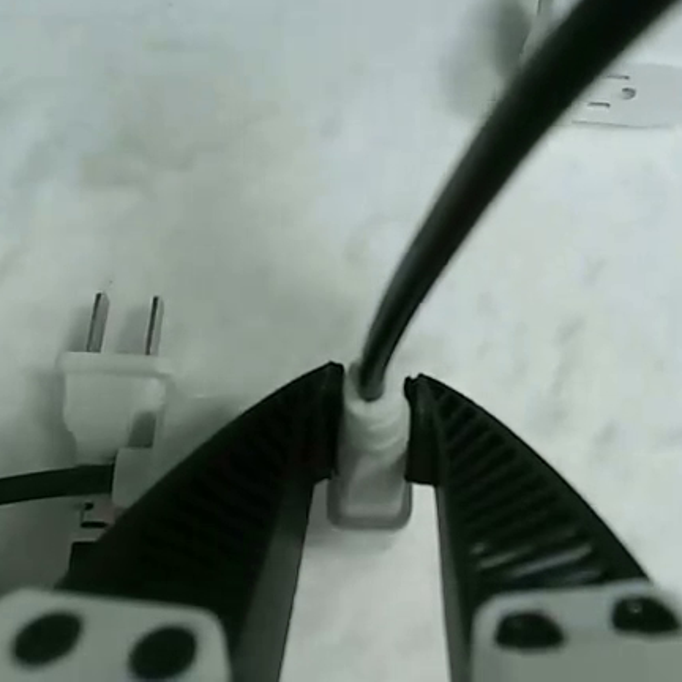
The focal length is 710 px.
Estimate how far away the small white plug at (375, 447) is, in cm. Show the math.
Actual span ~ 1.2 cm
Endpoints: (338, 447), (406, 447)
Span in the image = 406 - 338 = 68 px
Depth = focal length * actual span / span in the image = 710 * 1.2 / 68 = 12.5 cm
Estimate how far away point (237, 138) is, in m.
0.20
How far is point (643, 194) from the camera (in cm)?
19.6
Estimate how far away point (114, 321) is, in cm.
17.4
